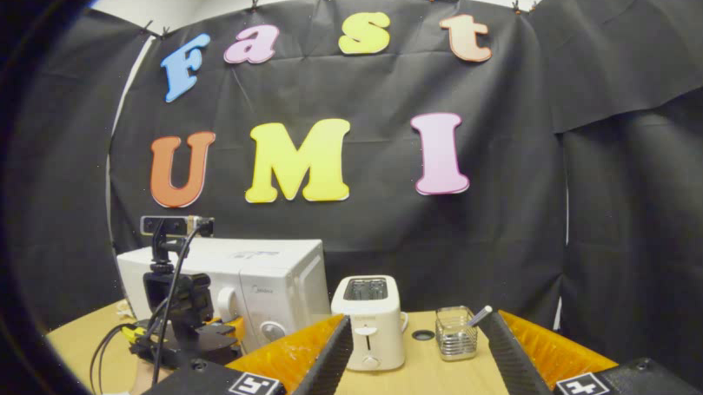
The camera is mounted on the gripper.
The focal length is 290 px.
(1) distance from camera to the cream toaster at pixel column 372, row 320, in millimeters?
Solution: 433 mm
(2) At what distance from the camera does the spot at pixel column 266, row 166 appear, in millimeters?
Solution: 910 mm
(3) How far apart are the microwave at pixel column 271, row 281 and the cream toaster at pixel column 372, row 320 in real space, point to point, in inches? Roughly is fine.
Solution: 7 in
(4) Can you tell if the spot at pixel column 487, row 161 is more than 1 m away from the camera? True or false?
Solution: false
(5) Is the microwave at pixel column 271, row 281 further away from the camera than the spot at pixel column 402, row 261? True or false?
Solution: false
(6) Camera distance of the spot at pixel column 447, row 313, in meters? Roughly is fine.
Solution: 0.56 m
